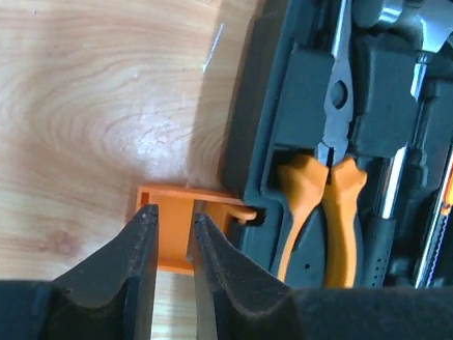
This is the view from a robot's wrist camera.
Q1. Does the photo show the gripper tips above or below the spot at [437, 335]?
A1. In the photo, the gripper tips are above the spot at [437, 335].

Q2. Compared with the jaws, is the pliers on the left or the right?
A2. Looks like right.

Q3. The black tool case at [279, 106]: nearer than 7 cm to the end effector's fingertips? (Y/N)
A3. Y.

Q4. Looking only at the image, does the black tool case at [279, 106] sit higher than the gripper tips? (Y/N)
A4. Y.

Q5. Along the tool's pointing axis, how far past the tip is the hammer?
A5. 8.8 cm.

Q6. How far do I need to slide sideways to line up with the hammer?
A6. For the hammer: 11.0 cm right.

